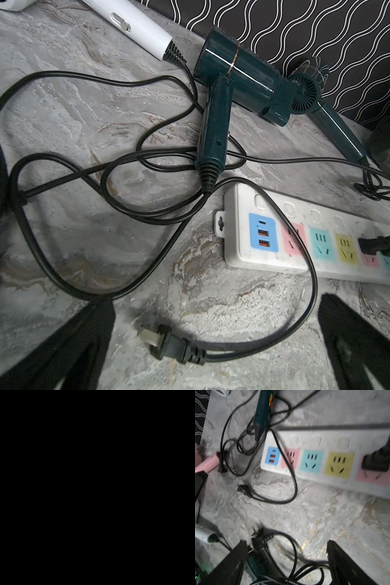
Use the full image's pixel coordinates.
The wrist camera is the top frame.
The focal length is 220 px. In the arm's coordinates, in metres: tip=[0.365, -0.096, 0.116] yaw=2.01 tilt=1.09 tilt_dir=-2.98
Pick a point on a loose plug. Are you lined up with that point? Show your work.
Loose plug: pixel (167, 345)
Spot straight below the gripper: (156, 316)
Gap right in the picture: about 0.003 m
Gap up in the picture: about -0.017 m
Picture right, in the arm's axes = (cos(yaw), sin(yaw)) = (cos(2.01), sin(2.01)) = (-0.425, 0.905)
Picture up, in the arm's axes = (-sin(yaw), cos(yaw)) = (-0.905, -0.425)
Move = gap right * picture right + gap up * picture up = 0.003 * (-0.425, 0.905) + (-0.017) * (-0.905, -0.425) = (0.014, 0.010) m
Target = tip + move = (0.365, -0.096) + (0.014, 0.010) = (0.379, -0.086) m
Length of the move = sqrt(0.014^2 + 0.010^2) = 0.017 m
Lined up (within 0.02 m)? 0.017 < 0.02, so yes
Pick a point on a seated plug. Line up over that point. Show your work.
Seated plug: pixel (379, 244)
Spot straight below the gripper: (156, 316)
Gap right in the picture: about 0.263 m
Gap up in the picture: about 0.077 m
Picture right, in the arm's axes = (cos(yaw), sin(yaw)) = (cos(2.01), sin(2.01)) = (-0.425, 0.905)
Picture up, in the arm's axes = (-sin(yaw), cos(yaw)) = (-0.905, -0.425)
Move = gap right * picture right + gap up * picture up = 0.263 * (-0.425, 0.905) + 0.077 * (-0.905, -0.425) = (-0.181, 0.205) m
Target = tip + move = (0.365, -0.096) + (-0.181, 0.205) = (0.184, 0.109) m
Length of the move = sqrt((-0.181)^2 + 0.205^2) = 0.273 m
Lined up before moving (within 0.02 m)? 0.273 >= 0.02, so no
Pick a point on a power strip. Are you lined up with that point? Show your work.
Power strip: pixel (315, 236)
Spot straight below the gripper: (156, 316)
Gap right in the picture: about 0.165 m
Gap up in the picture: about 0.077 m
Picture right, in the arm's axes = (cos(yaw), sin(yaw)) = (cos(2.01), sin(2.01)) = (-0.425, 0.905)
Picture up, in the arm's axes = (-sin(yaw), cos(yaw)) = (-0.905, -0.425)
Move = gap right * picture right + gap up * picture up = 0.165 * (-0.425, 0.905) + 0.077 * (-0.905, -0.425) = (-0.140, 0.117) m
Target = tip + move = (0.365, -0.096) + (-0.140, 0.117) = (0.225, 0.021) m
Length of the move = sqrt((-0.140)^2 + 0.117^2) = 0.182 m
Lined up (within 0.02 m)? 0.182 >= 0.02, so no
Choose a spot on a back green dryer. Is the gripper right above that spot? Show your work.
Back green dryer: pixel (337, 130)
Spot straight below the gripper: (156, 316)
Gap right in the picture: about 0.278 m
Gap up in the picture: about 0.277 m
Picture right, in the arm's axes = (cos(yaw), sin(yaw)) = (cos(2.01), sin(2.01)) = (-0.425, 0.905)
Picture up, in the arm's axes = (-sin(yaw), cos(yaw)) = (-0.905, -0.425)
Move = gap right * picture right + gap up * picture up = 0.278 * (-0.425, 0.905) + 0.277 * (-0.905, -0.425) = (-0.369, 0.134) m
Target = tip + move = (0.365, -0.096) + (-0.369, 0.134) = (-0.004, 0.038) m
Length of the move = sqrt((-0.369)^2 + 0.134^2) = 0.393 m
Lined up (within 0.02 m)? 0.393 >= 0.02, so no
